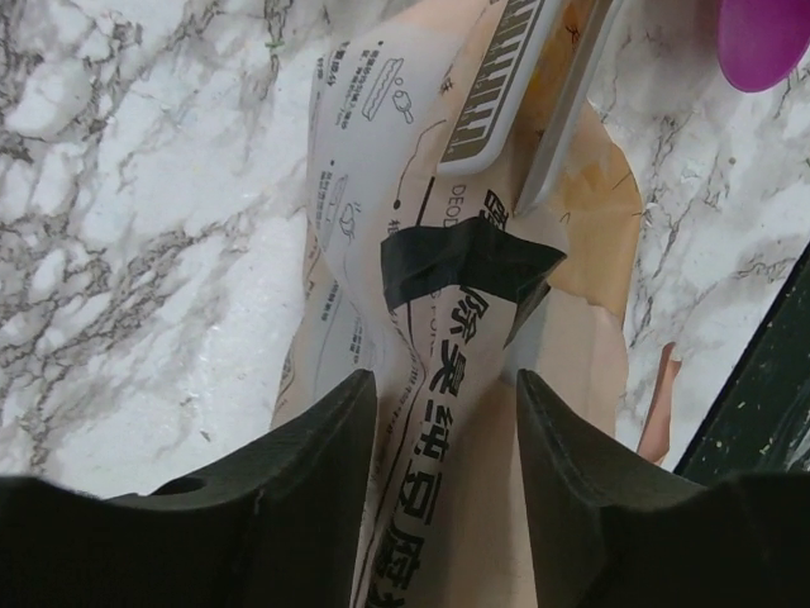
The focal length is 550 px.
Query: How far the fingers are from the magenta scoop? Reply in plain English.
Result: About 22.4 centimeters.
